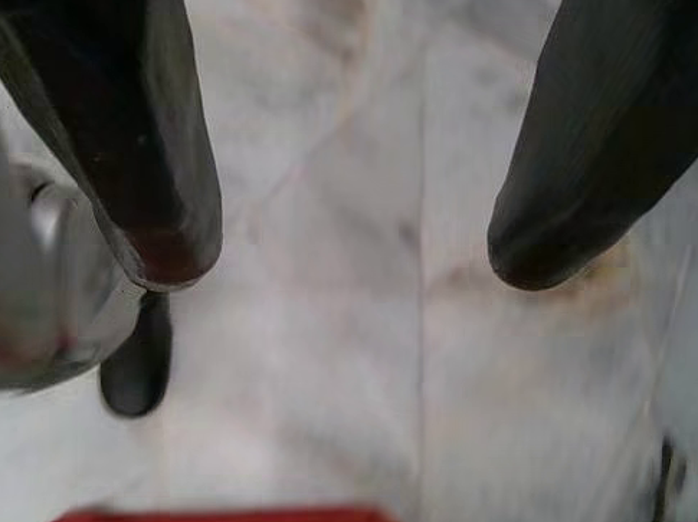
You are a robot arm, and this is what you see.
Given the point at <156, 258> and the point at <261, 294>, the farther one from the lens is the point at <261, 294>.
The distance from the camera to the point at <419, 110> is 674mm.
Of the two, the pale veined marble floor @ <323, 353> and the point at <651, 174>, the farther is the pale veined marble floor @ <323, 353>.
